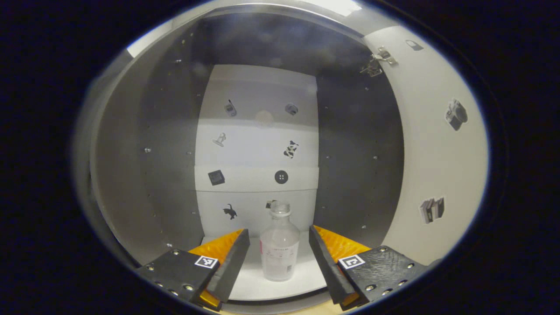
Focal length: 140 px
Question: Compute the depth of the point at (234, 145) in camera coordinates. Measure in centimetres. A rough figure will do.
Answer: 36 centimeters.

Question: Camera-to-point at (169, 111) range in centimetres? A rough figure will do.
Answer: 16 centimeters.

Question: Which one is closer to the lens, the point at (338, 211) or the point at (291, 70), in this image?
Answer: The point at (338, 211).

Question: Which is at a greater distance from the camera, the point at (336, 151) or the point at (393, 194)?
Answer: The point at (336, 151).

